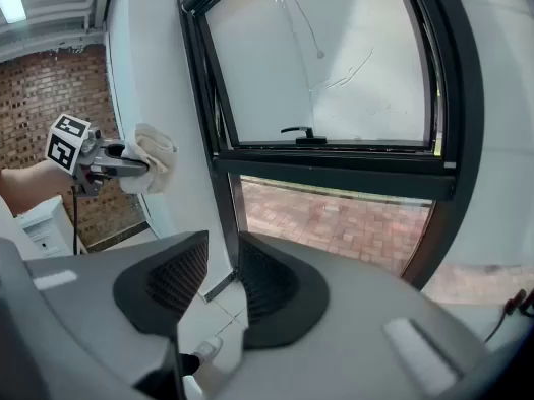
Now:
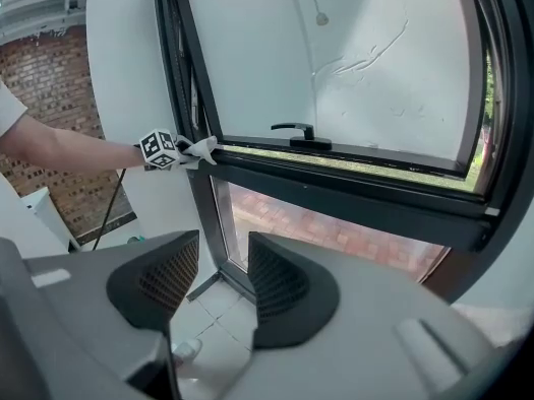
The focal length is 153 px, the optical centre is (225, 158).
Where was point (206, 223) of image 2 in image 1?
[225, 222]
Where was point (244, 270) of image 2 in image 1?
hidden
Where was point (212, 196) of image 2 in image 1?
[229, 194]
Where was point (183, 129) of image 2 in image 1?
[209, 137]
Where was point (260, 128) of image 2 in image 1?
[272, 132]
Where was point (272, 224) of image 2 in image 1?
[280, 229]
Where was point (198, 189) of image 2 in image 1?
[218, 188]
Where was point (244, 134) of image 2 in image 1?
[258, 139]
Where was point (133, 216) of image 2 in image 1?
[145, 226]
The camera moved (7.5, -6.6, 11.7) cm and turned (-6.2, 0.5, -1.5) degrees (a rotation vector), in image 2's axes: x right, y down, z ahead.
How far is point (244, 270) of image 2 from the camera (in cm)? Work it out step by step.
Same point in image 1: hidden, so can't triangulate
Depth ≈ 79.4 cm
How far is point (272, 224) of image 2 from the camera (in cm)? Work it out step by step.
Same point in image 1: (280, 229)
Lens distortion: too large to triangulate
Depth ≈ 133.8 cm
